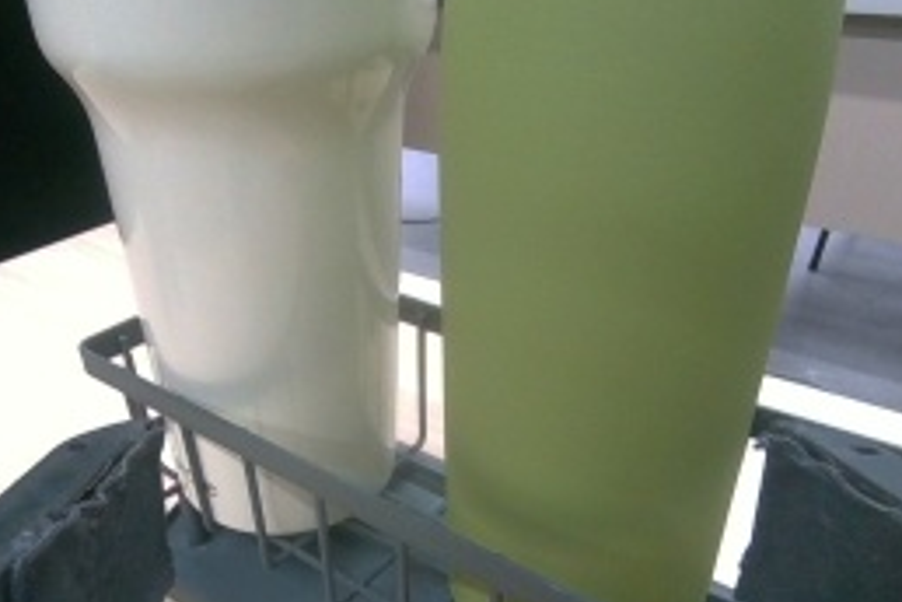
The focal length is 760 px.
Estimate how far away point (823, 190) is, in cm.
145.9
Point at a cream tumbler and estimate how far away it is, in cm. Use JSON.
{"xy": [249, 211], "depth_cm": 18.6}
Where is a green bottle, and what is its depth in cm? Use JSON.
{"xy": [624, 316], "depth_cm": 13.4}
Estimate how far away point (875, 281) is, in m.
1.986
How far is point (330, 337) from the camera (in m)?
0.211
